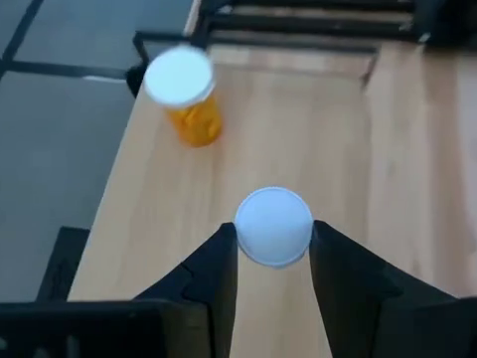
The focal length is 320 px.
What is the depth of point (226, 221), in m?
0.239
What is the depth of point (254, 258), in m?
0.103
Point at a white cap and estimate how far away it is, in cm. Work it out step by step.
Position in the image: (272, 219)
Opposite edges: (261, 262), (285, 189)
Apparent size = √((285 - 261)² + (262 - 189)²) = 77 px
Real size ≈ 2.5 cm
Depth = focal length × real size / apparent size = 320 × 2.5 / 77 = 10.4 cm
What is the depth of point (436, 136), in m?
0.405
